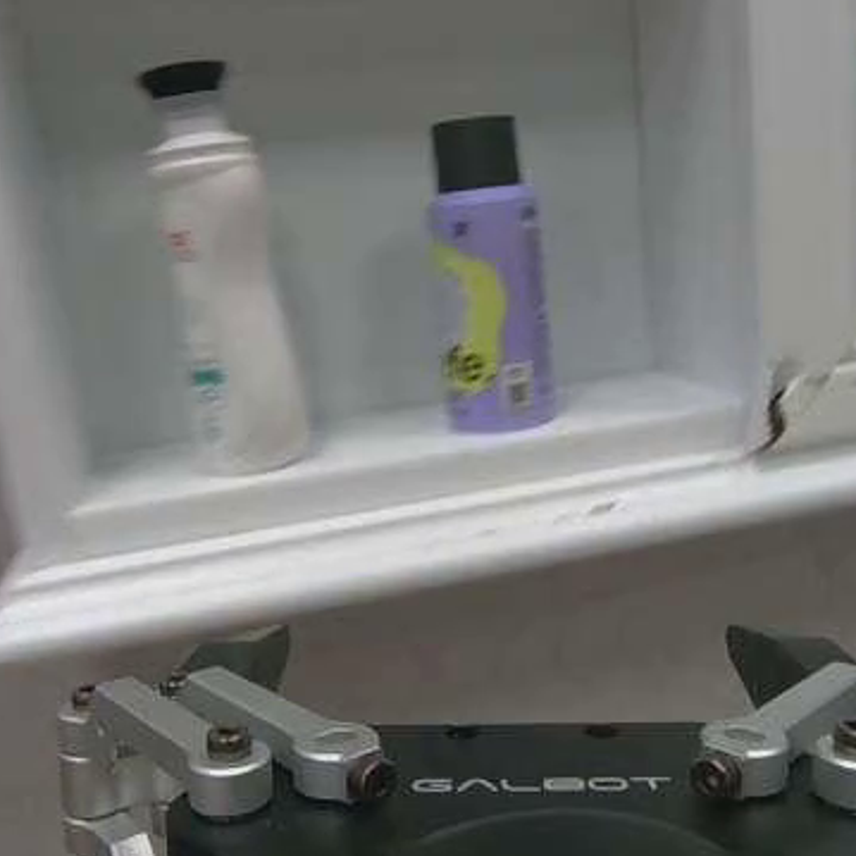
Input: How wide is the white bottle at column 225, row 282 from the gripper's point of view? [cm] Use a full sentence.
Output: To fit around the white bottle at column 225, row 282, the fingers should spread 3.7cm.
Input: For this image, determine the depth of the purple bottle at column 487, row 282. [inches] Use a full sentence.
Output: The depth of the purple bottle at column 487, row 282 is 15.1in.
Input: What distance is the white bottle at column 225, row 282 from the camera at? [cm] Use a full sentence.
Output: The white bottle at column 225, row 282 sits 35.8cm from the camera.
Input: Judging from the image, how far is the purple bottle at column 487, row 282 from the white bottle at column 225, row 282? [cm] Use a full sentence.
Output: Between the purple bottle at column 487, row 282 and the white bottle at column 225, row 282, the distance is 10.3cm.
